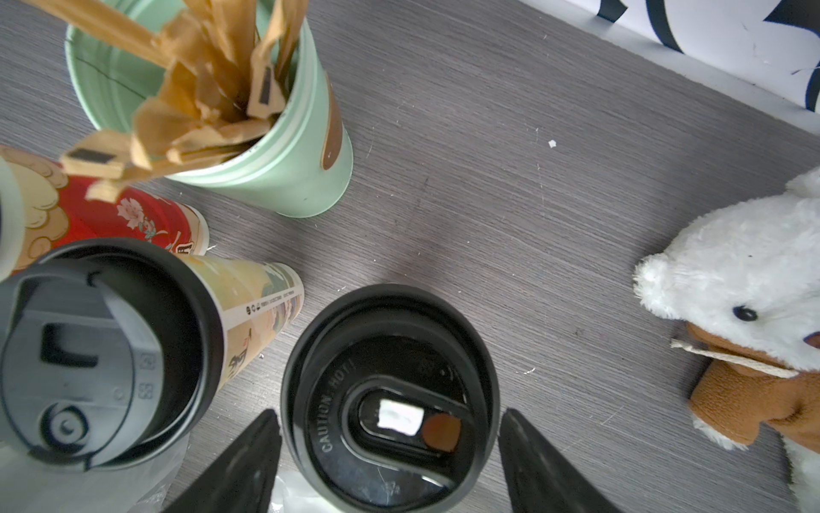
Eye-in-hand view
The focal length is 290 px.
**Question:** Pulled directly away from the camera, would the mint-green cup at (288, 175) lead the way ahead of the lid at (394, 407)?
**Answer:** yes

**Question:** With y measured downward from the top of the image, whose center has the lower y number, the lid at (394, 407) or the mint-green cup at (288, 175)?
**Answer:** the mint-green cup

